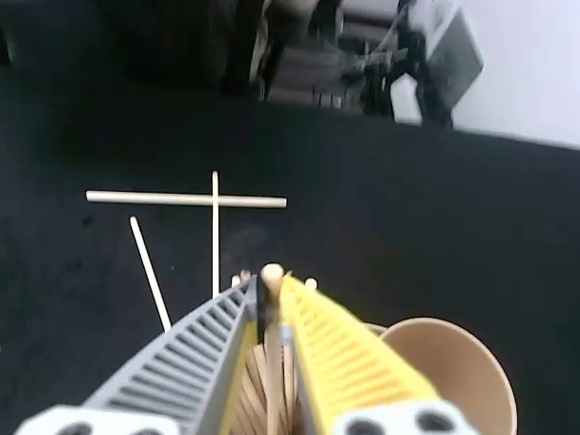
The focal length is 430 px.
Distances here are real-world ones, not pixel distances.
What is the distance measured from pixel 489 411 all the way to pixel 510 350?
0.805ft

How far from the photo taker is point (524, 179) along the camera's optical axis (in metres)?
0.572

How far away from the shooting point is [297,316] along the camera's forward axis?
0.377 feet

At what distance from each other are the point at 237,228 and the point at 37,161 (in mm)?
212

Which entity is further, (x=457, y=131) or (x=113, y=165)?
(x=457, y=131)

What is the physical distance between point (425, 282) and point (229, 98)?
317 mm

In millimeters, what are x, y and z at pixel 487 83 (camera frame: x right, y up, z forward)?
(471, 319, 1038)

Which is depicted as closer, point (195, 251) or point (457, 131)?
point (195, 251)

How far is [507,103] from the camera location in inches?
38.66

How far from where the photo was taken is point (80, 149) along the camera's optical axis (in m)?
0.455

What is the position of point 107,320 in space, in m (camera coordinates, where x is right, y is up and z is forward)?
(-0.157, -0.088, 0.375)

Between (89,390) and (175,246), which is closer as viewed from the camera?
(89,390)

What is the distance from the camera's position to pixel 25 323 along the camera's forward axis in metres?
0.360

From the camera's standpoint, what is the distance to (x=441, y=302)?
1.488 feet

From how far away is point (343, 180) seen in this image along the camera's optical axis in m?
0.509

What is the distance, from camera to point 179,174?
46.5cm

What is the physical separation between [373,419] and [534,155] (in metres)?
0.627
